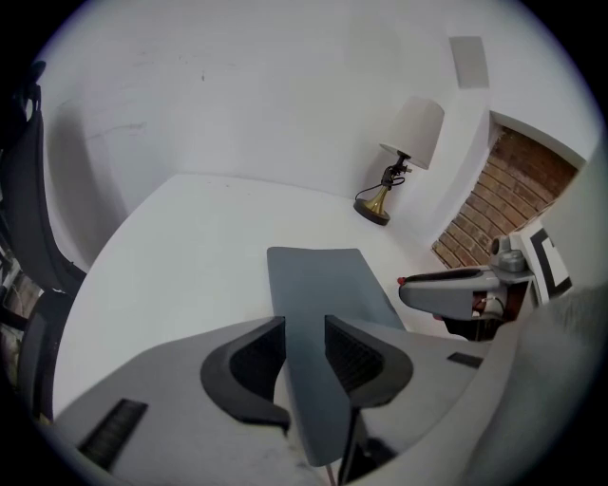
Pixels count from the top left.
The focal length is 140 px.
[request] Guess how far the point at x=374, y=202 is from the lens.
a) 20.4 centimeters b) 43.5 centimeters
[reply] b
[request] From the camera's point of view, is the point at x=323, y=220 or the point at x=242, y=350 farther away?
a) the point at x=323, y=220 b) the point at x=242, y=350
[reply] a
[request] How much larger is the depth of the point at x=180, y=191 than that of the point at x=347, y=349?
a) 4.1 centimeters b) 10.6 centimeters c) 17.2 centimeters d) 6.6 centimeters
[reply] c
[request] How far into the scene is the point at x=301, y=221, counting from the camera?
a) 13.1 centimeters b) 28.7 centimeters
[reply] b
